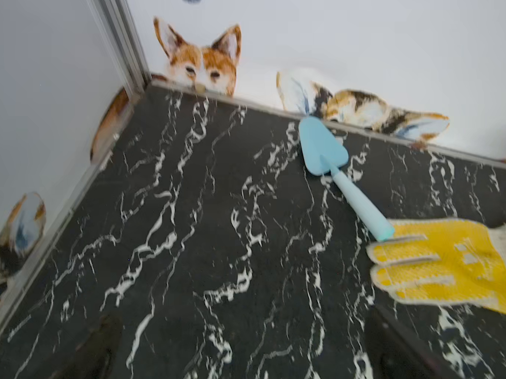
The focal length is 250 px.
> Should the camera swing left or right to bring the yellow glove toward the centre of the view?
Right
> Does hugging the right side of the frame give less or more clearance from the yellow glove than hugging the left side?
Less
